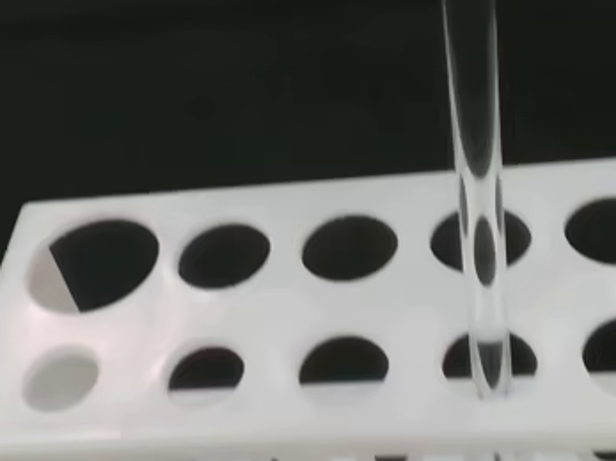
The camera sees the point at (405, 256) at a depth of 23.4 cm.
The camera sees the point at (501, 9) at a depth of 42.9 cm.
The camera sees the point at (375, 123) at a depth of 39.5 cm.
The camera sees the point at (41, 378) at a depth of 22.9 cm.
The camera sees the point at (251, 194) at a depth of 25.5 cm.
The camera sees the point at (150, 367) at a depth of 22.4 cm.
